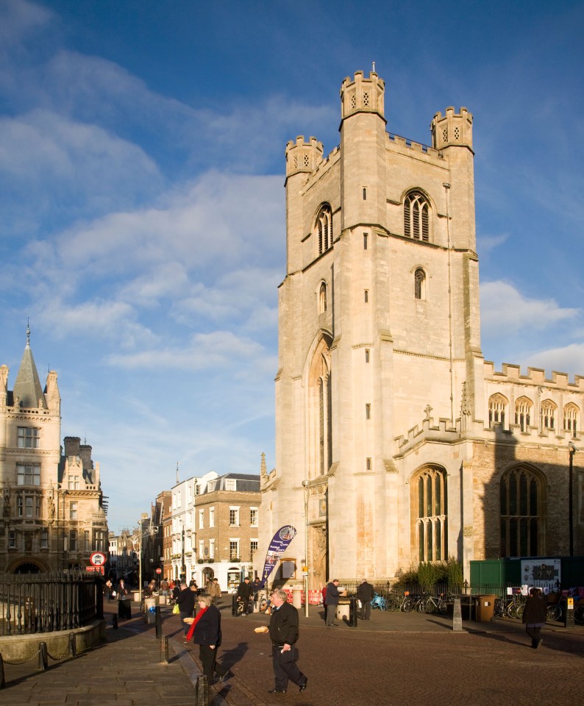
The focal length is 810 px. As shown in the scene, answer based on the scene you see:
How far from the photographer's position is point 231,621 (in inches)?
1217

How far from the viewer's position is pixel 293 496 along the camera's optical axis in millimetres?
47594

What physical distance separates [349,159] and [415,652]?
32.4 metres

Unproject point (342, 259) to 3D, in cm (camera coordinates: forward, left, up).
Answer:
(4378, -273, 507)

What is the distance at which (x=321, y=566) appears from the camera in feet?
147

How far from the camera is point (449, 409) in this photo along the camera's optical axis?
4503cm

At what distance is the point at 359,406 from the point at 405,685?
28749mm

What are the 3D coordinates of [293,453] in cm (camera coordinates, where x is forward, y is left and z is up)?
(4816, -11, -598)

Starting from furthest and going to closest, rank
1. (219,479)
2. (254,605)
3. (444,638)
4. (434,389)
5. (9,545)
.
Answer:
(219,479) → (9,545) → (434,389) → (254,605) → (444,638)

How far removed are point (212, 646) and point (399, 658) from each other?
5718 mm

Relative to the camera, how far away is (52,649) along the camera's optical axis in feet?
55.9

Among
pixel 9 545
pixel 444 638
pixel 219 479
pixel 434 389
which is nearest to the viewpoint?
pixel 444 638

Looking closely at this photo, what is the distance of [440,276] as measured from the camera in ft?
154

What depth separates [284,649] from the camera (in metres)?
12.4

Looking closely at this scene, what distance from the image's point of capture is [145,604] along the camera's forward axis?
106 ft

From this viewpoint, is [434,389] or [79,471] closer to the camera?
[434,389]

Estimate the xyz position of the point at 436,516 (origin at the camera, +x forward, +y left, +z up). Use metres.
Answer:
(37.78, -6.75, -7.64)

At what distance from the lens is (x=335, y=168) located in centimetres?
4828

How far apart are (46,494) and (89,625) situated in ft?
154

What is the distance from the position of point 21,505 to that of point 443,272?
37521 millimetres

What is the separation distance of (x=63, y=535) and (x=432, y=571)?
3867 cm

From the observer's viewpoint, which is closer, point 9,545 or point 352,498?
point 352,498

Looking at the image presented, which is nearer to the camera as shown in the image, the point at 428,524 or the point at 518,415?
the point at 428,524
